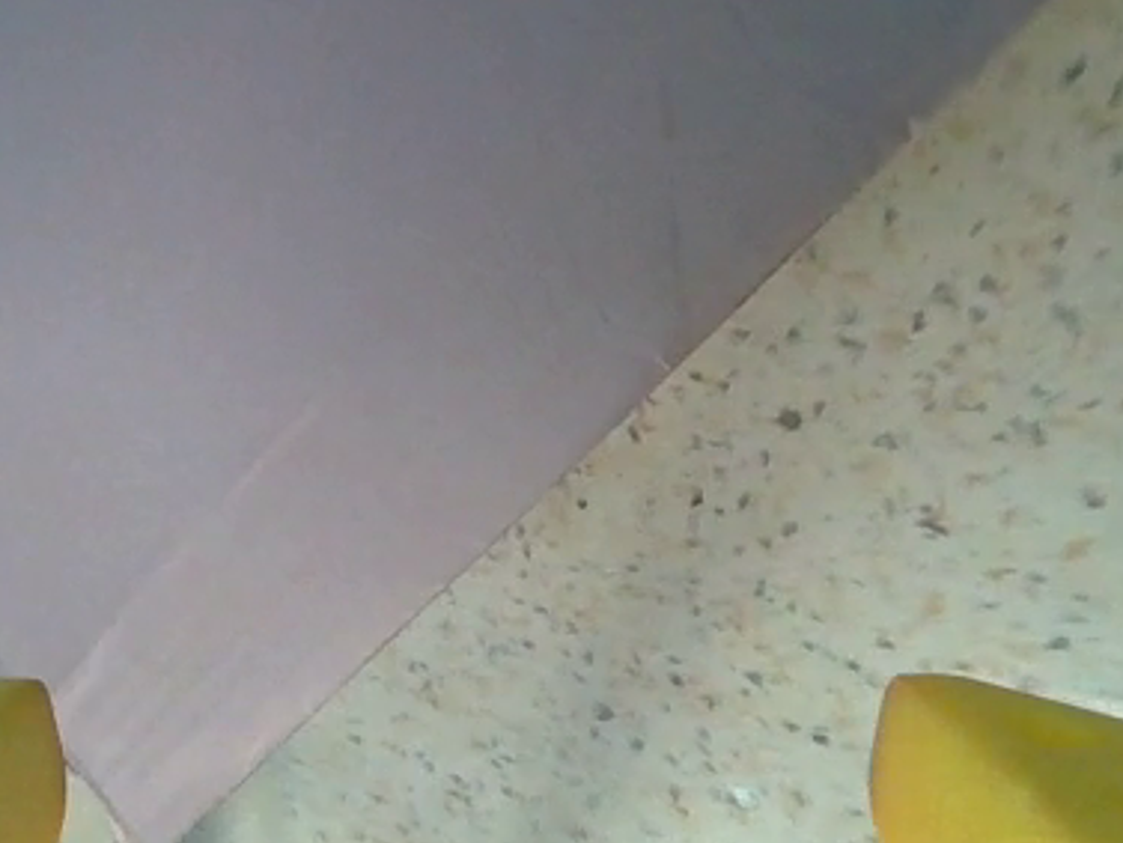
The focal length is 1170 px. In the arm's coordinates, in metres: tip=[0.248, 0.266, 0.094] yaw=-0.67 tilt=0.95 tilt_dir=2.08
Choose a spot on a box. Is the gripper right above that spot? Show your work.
Box: at (385, 28)
Where the gripper would land: (996, 522)
Gap right in the image ≈ -0.051 m
Gap up in the image ≈ 0.061 m
Image right, in the arm's axes = (cos(yaw), sin(yaw)) = (cos(-0.67), sin(-0.67)) = (0.784, -0.621)
Image up, in the arm's axes = (-sin(yaw), cos(yaw)) = (0.621, 0.784)
Move = gap right × image right + gap up × image up = -0.051 × (0.784, -0.621) + 0.061 × (0.621, 0.784) = (-0.002, 0.079) m
New position = tip + move = (0.248, 0.266) + (-0.002, 0.079) = (0.246, 0.345) m
Length of the move = √((-0.002)² + 0.079²) = 0.079 m
Lined up (within 0.02 m)? 0.079 ≥ 0.02, so no
